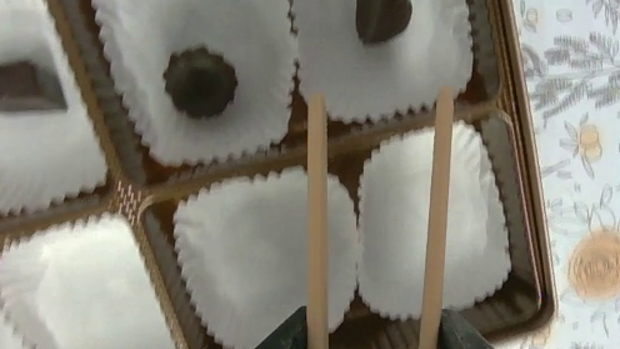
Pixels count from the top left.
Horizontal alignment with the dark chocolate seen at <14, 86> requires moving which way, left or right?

left

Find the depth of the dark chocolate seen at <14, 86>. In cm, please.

20.8 cm

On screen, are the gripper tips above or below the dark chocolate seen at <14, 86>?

below

